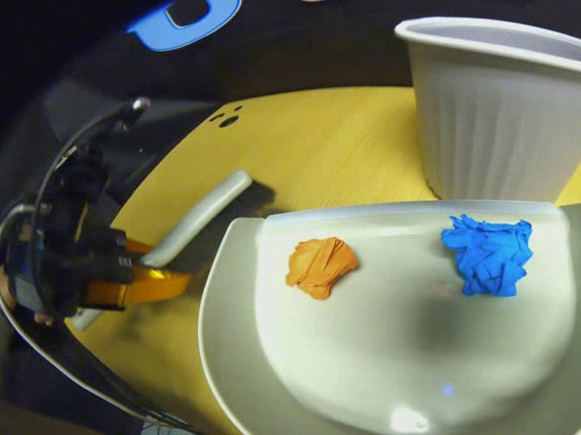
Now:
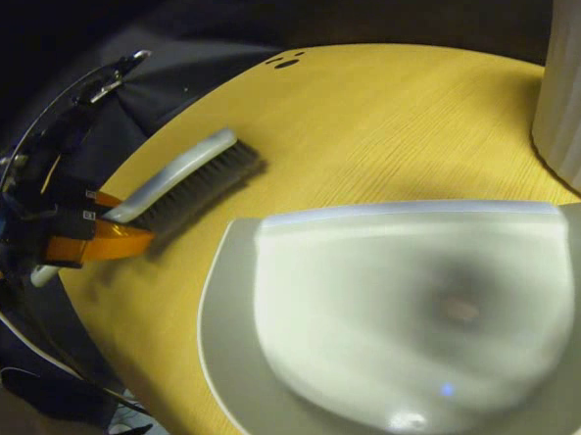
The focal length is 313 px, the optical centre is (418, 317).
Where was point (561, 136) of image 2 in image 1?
[444, 173]
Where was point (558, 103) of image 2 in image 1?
[434, 146]
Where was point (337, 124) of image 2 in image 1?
[286, 180]
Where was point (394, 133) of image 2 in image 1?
[328, 183]
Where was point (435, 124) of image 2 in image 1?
[357, 171]
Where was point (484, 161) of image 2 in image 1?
[394, 196]
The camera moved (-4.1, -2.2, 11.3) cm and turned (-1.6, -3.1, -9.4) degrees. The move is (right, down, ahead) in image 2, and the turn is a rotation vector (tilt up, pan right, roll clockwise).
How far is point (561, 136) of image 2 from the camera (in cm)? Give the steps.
Same point in image 1: (444, 173)
Lens distortion: too large to triangulate
Depth ≈ 18.7 cm
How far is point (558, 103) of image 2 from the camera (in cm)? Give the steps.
Same point in image 1: (434, 146)
Lens distortion: too large to triangulate
Depth ≈ 16.1 cm
